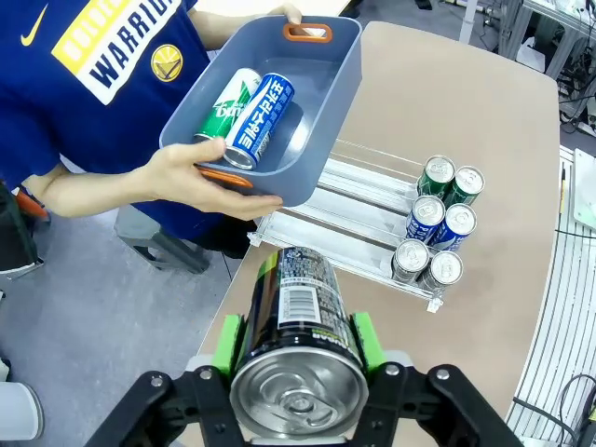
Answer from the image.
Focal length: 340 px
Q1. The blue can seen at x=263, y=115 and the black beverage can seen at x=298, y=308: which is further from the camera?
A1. blue can

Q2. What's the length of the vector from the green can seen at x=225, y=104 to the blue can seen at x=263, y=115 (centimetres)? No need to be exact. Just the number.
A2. 6

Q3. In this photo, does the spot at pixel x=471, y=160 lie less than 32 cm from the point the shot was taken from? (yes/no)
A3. No.

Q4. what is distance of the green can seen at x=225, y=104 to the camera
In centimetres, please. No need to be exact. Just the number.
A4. 45

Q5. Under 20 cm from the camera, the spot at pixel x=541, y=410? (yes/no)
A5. No.

